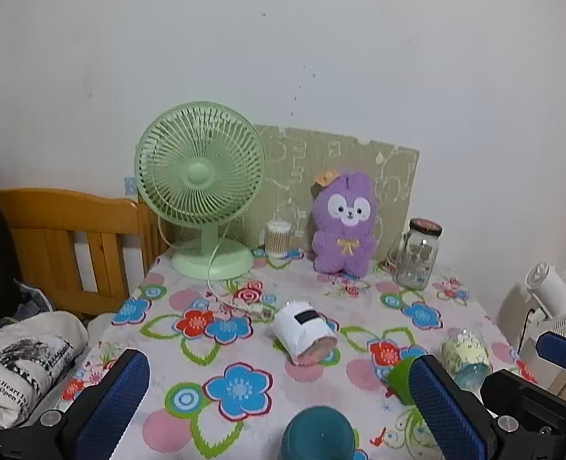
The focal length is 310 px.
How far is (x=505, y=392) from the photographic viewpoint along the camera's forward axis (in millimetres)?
91

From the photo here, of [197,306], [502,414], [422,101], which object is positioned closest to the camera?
[502,414]

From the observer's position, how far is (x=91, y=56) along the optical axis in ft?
1.883

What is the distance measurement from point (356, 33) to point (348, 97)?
15.5 centimetres

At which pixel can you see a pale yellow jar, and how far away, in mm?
[465,355], 345 mm

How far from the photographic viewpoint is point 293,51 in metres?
0.598

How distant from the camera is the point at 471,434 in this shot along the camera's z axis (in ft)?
0.194

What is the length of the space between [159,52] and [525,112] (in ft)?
3.060

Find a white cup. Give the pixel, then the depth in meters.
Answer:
(305, 333), 0.377 meters

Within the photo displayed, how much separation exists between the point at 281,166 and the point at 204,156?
0.252 m

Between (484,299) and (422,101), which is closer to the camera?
(422,101)

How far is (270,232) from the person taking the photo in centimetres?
69.0

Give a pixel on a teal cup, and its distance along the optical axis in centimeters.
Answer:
[311,457], 17.0 centimeters

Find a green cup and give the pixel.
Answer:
[399, 378]

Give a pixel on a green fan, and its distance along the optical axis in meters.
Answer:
(200, 203), 0.497 meters

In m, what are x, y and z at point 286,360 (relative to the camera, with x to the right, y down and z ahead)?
(0.005, 0.177, 0.401)

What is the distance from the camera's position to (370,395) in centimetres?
34.9

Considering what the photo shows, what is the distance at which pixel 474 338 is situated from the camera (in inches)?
14.47

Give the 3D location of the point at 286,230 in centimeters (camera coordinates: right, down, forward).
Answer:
(0.7, 0.1, 69.1)

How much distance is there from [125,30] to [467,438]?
2.762ft

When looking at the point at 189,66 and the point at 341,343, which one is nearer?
the point at 341,343

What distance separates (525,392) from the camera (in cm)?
8.3
